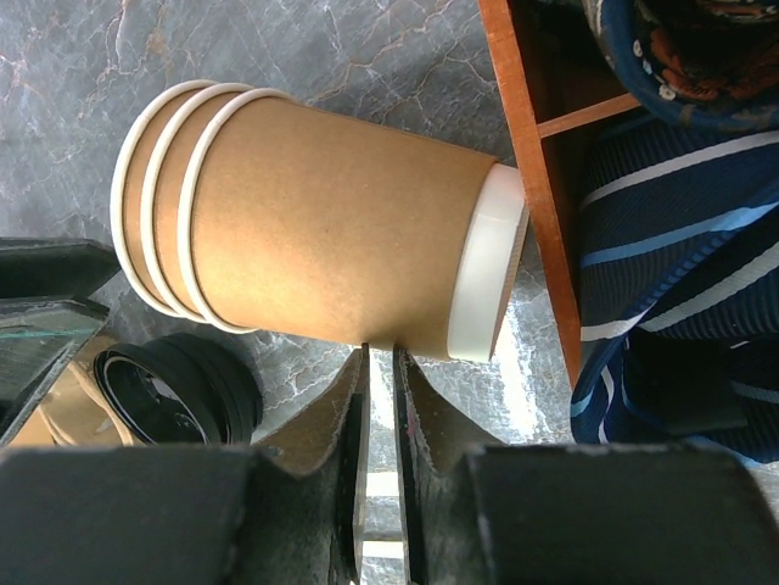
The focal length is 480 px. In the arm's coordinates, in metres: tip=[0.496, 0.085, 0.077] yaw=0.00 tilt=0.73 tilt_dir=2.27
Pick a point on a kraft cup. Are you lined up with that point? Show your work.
Kraft cup: pixel (336, 228)
Where the gripper would land if lowered vertically: (383, 358)
Error right in the picture ≈ -0.007 m
Error up in the picture ≈ 0.043 m
Picture right, in the arm's axes = (cos(yaw), sin(yaw)) = (cos(0.00), sin(0.00)) = (1.000, 0.000)
Picture up, in the arm's axes = (-sin(yaw), cos(yaw)) = (0.000, 1.000)
Move = error right × picture right + error up × picture up = -0.007 × (1.000, 0.000) + 0.043 × (0.000, 1.000) = (-0.007, 0.043) m
New position = tip + move = (0.496, 0.085) + (-0.007, 0.043) = (0.489, 0.128) m
Length of the move = √((-0.007)² + 0.043²) = 0.044 m
Lined up (within 0.02 m)? 0.044 ≥ 0.02, so no
